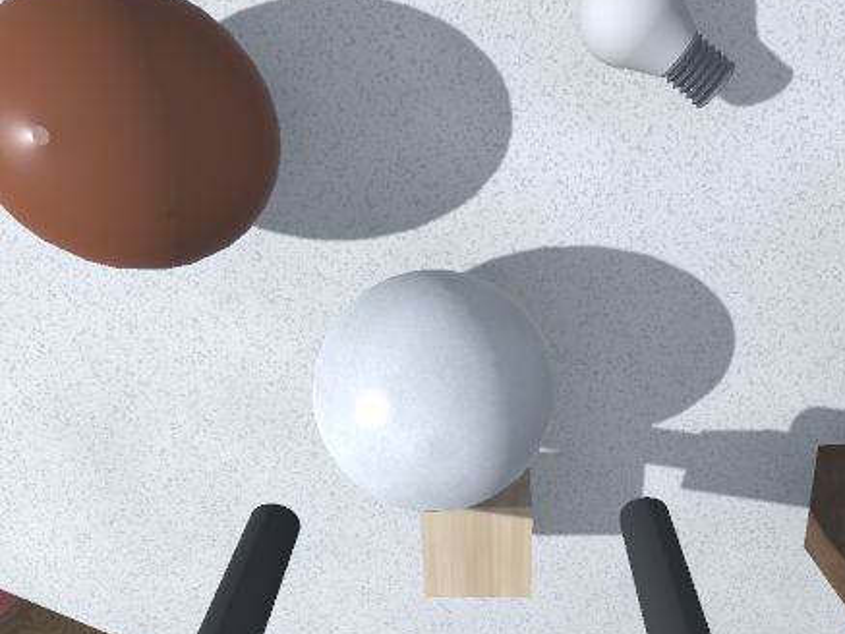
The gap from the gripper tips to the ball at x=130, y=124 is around 116 millimetres.
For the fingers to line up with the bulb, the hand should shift 48 millimetres to the right.
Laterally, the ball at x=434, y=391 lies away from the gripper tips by 5 millimetres to the left.
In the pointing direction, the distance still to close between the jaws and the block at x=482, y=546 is 16 millimetres.
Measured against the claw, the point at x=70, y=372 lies left.
